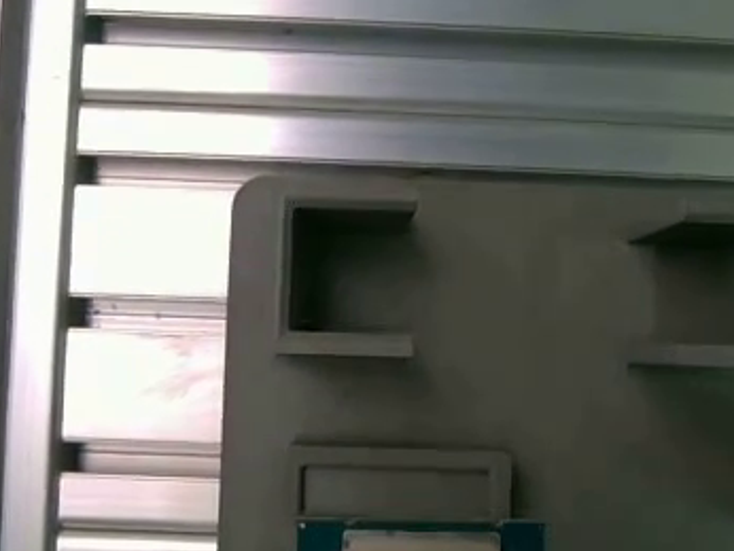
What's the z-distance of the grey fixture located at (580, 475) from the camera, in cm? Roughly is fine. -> 23 cm
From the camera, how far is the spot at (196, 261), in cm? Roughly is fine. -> 23 cm
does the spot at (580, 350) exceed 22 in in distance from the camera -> nope
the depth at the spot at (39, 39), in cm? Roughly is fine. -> 24 cm
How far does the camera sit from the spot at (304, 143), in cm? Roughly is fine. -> 24 cm
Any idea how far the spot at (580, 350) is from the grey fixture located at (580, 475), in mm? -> 34 mm
